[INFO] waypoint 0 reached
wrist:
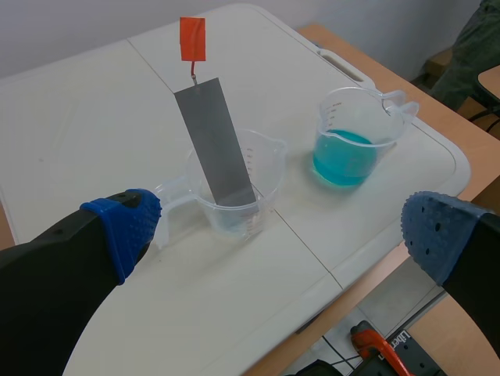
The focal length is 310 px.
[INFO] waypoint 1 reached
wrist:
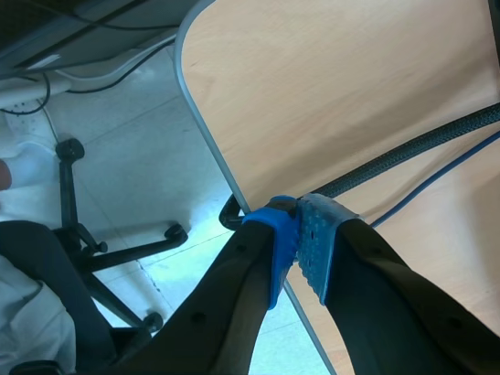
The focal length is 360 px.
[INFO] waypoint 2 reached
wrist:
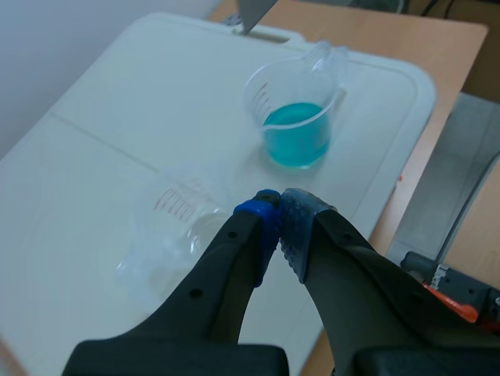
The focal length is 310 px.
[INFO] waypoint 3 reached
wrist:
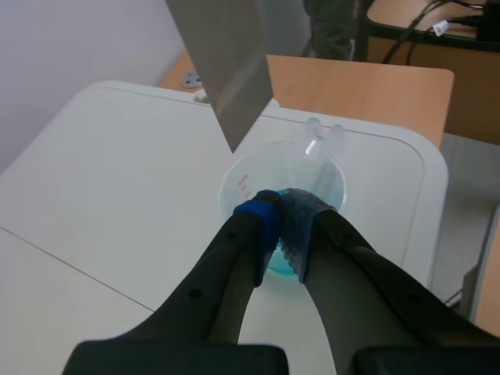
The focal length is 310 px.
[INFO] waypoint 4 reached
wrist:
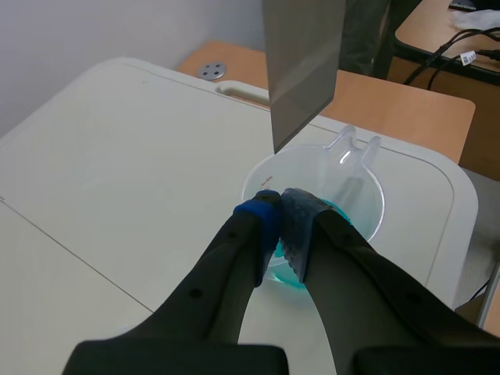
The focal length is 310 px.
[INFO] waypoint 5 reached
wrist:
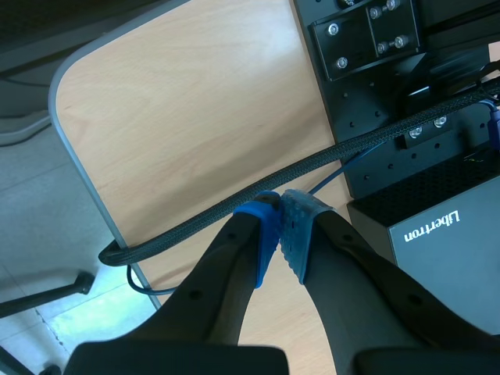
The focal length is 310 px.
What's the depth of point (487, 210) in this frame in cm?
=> 29.6 cm
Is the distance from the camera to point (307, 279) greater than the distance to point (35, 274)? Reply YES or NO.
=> NO
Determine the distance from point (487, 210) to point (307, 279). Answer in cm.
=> 27.9 cm
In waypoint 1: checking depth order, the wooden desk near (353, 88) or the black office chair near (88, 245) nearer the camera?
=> The wooden desk
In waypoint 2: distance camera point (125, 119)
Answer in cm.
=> 46.6 cm
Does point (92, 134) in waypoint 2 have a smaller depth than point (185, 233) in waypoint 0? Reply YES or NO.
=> NO
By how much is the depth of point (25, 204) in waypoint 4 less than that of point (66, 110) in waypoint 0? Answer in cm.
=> 9.5 cm
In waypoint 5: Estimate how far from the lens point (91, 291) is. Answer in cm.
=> 112.3 cm
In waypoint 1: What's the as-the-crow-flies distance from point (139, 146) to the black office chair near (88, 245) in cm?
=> 33.9 cm
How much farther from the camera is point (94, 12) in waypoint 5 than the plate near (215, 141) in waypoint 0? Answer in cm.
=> 10.5 cm
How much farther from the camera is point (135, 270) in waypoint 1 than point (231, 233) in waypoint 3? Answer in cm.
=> 125.4 cm
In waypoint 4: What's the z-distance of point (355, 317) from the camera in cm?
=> 7.8 cm
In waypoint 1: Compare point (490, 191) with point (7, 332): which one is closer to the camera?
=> Point (490, 191)
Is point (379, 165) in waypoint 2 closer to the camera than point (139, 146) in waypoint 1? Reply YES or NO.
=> YES
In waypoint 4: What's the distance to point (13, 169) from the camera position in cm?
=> 38.3 cm
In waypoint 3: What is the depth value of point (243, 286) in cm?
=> 9.2 cm
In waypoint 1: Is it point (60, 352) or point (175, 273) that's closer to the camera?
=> Point (60, 352)
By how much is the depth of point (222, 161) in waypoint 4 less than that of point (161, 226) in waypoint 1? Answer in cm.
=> 92.0 cm
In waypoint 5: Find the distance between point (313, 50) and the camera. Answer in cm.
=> 29.5 cm
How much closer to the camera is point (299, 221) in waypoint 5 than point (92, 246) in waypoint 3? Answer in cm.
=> 23.2 cm
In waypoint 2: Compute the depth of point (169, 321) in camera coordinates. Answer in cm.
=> 6.1 cm
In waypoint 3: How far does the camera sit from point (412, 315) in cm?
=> 6.1 cm
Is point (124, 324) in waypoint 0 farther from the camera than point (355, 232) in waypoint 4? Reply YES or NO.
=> YES
